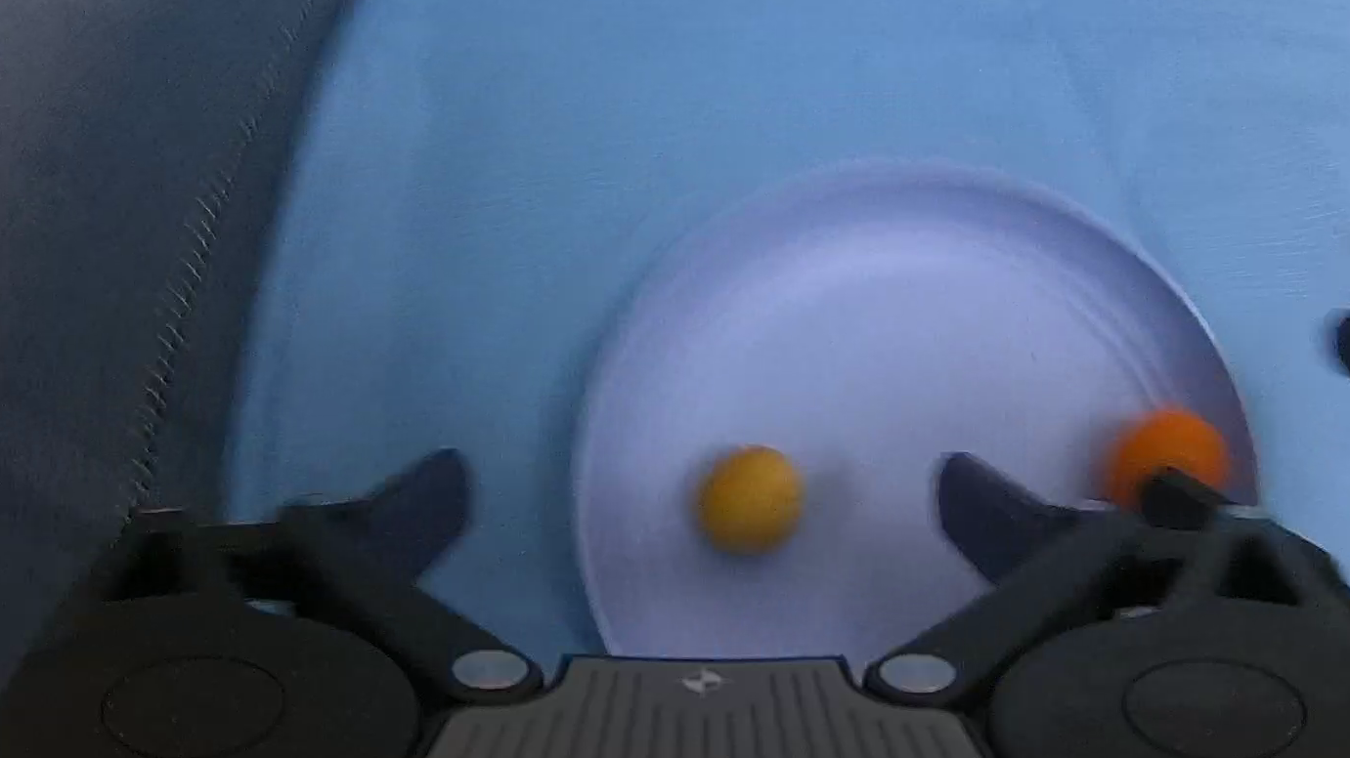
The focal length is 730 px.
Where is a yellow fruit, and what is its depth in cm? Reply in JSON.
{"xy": [750, 497], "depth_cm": 18.3}
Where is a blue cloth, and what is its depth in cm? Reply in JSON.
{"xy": [730, 70], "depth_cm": 29.3}
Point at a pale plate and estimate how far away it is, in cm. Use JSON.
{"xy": [887, 256], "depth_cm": 23.3}
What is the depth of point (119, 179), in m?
0.18
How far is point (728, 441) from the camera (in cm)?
20.8
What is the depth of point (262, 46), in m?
0.27
